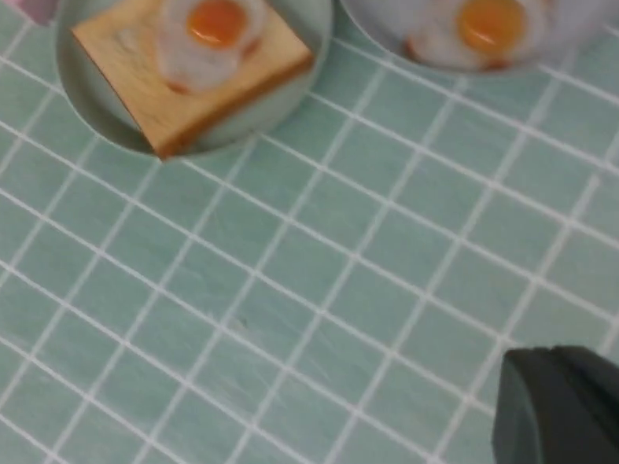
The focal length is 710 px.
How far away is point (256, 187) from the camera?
457mm

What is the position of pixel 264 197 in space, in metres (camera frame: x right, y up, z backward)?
(-0.029, 0.022, -0.455)

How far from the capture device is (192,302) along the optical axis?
44.4 cm

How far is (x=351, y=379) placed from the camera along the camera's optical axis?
0.42 meters

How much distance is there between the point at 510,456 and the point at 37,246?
0.42m

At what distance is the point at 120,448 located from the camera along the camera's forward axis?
0.43 m

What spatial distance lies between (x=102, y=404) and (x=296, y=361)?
0.12 meters

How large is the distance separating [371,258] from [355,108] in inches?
3.89

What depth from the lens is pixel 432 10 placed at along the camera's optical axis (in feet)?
1.51

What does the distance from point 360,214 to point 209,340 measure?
122 millimetres

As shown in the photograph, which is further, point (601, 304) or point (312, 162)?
point (312, 162)

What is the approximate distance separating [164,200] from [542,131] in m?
0.24

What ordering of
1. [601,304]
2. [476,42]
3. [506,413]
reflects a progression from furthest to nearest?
[476,42] → [601,304] → [506,413]

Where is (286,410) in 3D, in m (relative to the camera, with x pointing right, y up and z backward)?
(-0.014, -0.106, -0.421)

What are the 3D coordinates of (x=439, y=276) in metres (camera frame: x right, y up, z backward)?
(0.077, -0.026, -0.430)

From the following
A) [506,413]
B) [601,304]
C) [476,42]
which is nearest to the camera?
[506,413]

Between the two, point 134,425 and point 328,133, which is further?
point 328,133

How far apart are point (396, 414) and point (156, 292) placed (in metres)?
0.17

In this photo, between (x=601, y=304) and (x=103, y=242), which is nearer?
(x=601, y=304)

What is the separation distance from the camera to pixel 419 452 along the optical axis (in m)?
0.41

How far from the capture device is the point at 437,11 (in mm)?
460

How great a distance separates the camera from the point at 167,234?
45.6cm

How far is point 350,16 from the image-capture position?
1.489 feet
